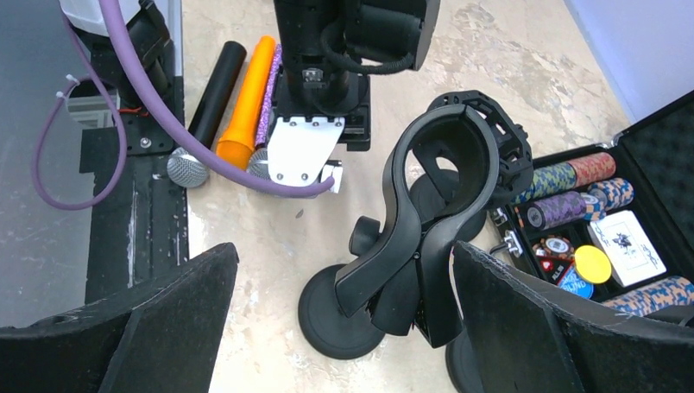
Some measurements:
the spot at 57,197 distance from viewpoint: 46 centimetres
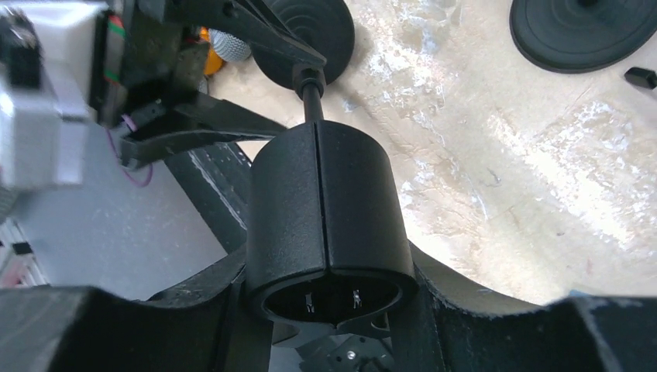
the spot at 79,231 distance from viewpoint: 60 centimetres
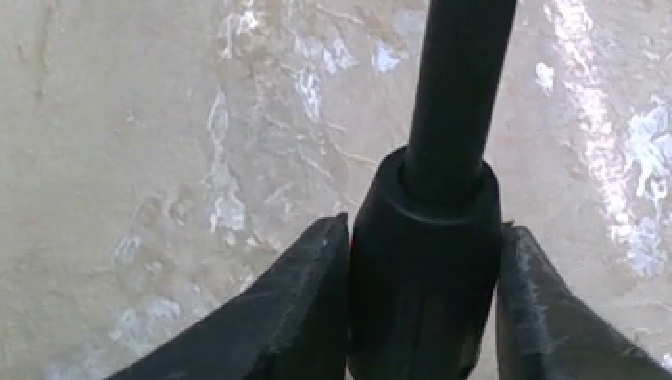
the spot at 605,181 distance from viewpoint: 27 centimetres
